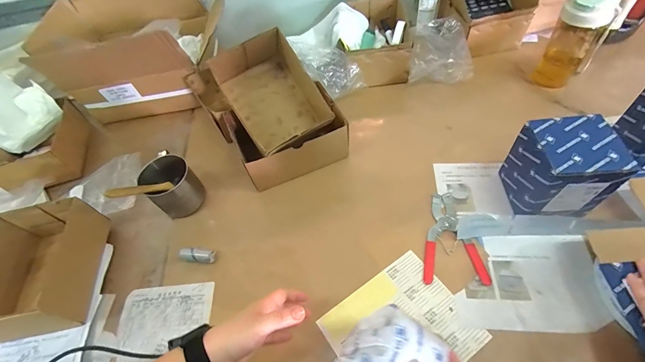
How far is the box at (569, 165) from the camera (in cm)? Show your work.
Edge pixels: (499, 170), (640, 170)
Physical size parallel to the image plane ≈ 22.2 cm
Size in pixels = 640 − 499 = 141 px
Focal length ≈ 320 px
Distance = focal length × physical size ÷ size in pixels = 320 × 22.2 ÷ 141 = 50.4 cm
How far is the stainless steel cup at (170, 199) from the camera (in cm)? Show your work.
Edge pixels: (150, 160), (192, 214)
Physical size parallel to the image plane ≈ 12.8 cm
Size in pixels = √((192 − 150)² + (214 − 160)²) = 68 px
Distance = focal length × physical size ÷ size in pixels = 320 × 12.8 ÷ 68 = 60.2 cm
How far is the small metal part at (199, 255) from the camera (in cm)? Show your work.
Edge pixels: (178, 253), (215, 257)
Physical size parallel to the image plane ≈ 6.3 cm
Size in pixels = √((215 − 178)² + (257 − 253)²) = 37 px
Distance = focal length × physical size ÷ size in pixels = 320 × 6.3 ÷ 37 = 54.5 cm
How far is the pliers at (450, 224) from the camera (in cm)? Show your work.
Edge pixels: (432, 195), (432, 282)
Physical size parallel to the image plane ≈ 14.4 cm
Size in pixels = 282 − 195 = 87 px
Distance = focal length × physical size ÷ size in pixels = 320 × 14.4 ÷ 87 = 53.0 cm
